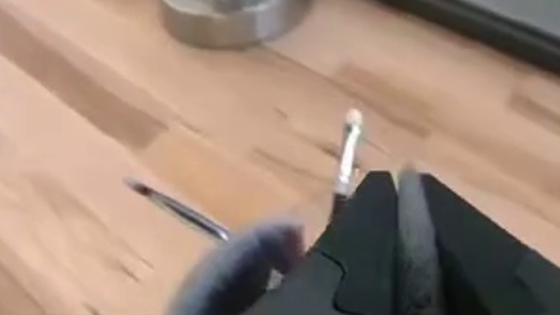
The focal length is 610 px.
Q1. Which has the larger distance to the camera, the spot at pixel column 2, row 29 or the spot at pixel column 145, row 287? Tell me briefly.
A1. The spot at pixel column 2, row 29 lies farther out.

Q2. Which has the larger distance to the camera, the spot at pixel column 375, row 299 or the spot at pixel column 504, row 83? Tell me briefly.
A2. The spot at pixel column 504, row 83 lies farther out.

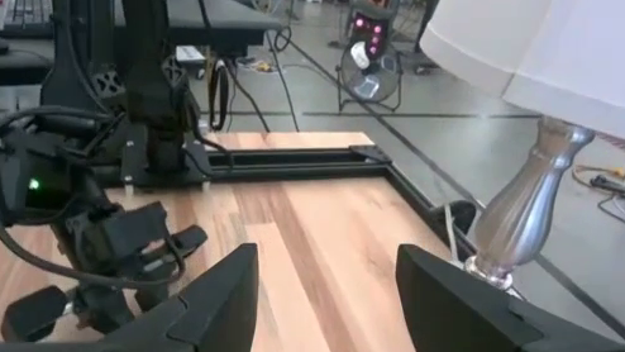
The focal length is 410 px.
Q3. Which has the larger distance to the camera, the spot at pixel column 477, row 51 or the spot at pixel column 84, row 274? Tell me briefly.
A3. The spot at pixel column 84, row 274 lies farther out.

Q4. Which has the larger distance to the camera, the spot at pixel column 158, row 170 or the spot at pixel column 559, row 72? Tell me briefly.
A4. The spot at pixel column 158, row 170 lies farther out.

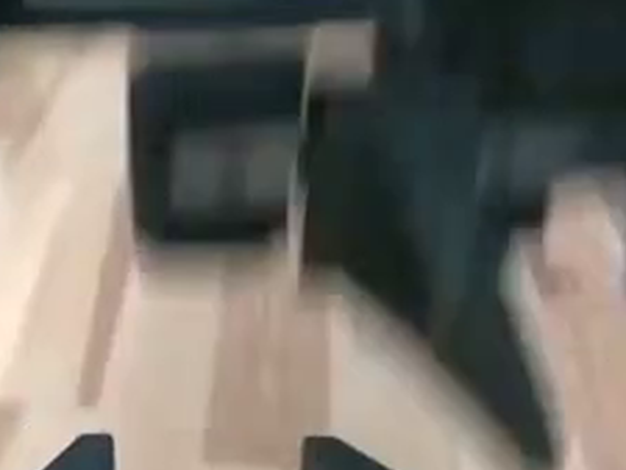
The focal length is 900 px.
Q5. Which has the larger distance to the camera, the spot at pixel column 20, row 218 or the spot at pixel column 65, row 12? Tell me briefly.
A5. The spot at pixel column 65, row 12 lies farther out.

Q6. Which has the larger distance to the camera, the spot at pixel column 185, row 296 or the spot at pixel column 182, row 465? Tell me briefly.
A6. The spot at pixel column 185, row 296 lies farther out.

